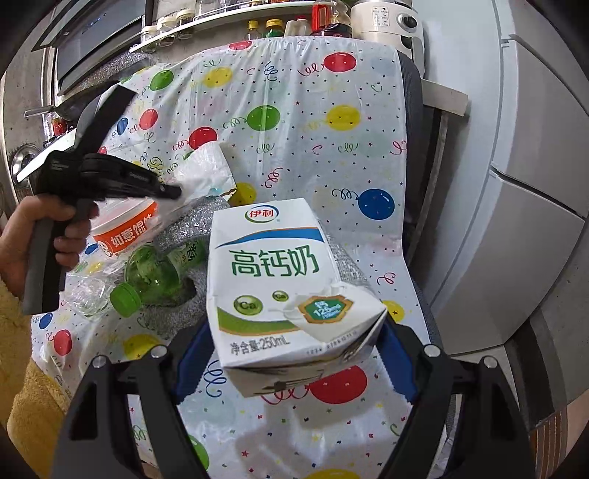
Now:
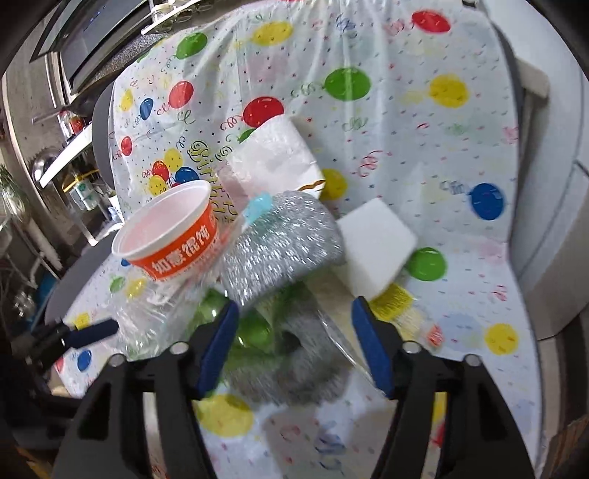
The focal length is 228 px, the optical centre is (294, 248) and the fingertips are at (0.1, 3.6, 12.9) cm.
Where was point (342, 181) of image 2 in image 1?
[253, 191]
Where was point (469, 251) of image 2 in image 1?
[359, 246]
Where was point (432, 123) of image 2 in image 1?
[326, 144]
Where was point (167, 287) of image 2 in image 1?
[119, 263]
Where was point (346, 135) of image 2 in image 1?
[258, 156]
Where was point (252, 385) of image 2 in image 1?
[164, 324]
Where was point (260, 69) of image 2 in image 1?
[205, 105]
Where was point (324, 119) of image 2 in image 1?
[244, 144]
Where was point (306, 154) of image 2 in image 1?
[226, 170]
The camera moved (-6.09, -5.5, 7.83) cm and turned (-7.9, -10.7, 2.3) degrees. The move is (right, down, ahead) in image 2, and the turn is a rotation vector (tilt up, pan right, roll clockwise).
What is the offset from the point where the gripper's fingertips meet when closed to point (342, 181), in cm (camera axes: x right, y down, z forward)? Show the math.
Match in image 1: (253, 191)
Lens distortion: too large to triangulate
Depth ≈ 25.2 cm
Right of the camera ≈ 5.6 cm
Down from the camera ≈ -7.8 cm
From the fingertips = (right, down, depth) - fingertips = (5.6, -7.8, 25.2) - (0.1, 3.6, 12.9) = (5.5, -11.4, 12.3) cm
If I closed now, would that point be between the fingertips? no
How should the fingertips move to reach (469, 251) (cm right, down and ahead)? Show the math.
Match in image 1: (359, 246)
Lens distortion: too large to triangulate
Depth ≈ 21.9 cm
Right of the camera ≈ 21.5 cm
Down from the camera ≈ 0.4 cm
From the fingertips = (right, down, depth) - fingertips = (21.5, 0.4, 21.9) - (0.1, 3.6, 12.9) = (21.4, -3.2, 9.0) cm
If I closed now, would that point be between the fingertips? no
